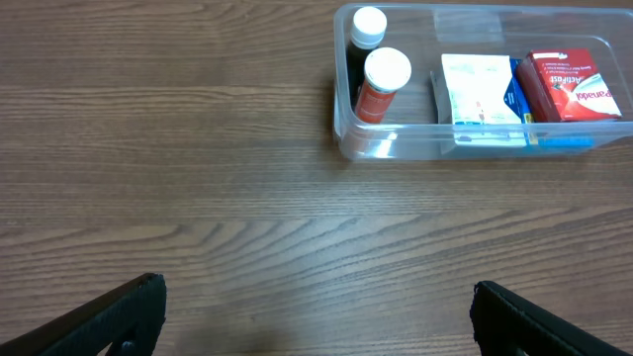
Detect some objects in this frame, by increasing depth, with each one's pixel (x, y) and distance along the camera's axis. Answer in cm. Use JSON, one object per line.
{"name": "orange tube white cap", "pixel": [387, 69], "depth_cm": 23.0}
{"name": "clear plastic bin", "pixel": [409, 131], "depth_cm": 26.9}
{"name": "dark bottle white cap", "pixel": [369, 26], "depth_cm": 27.1}
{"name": "red medicine box", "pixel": [559, 85], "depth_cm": 32.4}
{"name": "white and blue packet", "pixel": [470, 90], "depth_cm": 34.4}

